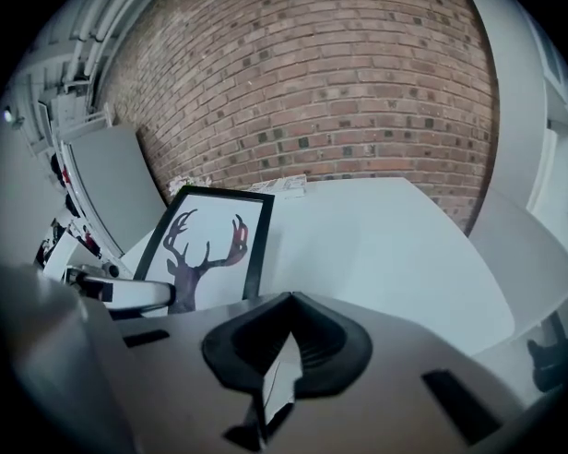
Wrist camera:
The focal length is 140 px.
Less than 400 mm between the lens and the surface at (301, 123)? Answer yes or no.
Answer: No
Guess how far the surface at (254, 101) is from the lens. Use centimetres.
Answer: 47.7
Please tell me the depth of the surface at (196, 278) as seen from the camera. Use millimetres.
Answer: 131
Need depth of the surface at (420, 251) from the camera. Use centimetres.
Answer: 18.6
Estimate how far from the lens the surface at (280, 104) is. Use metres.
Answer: 0.463
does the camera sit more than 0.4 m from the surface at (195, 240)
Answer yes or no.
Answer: No
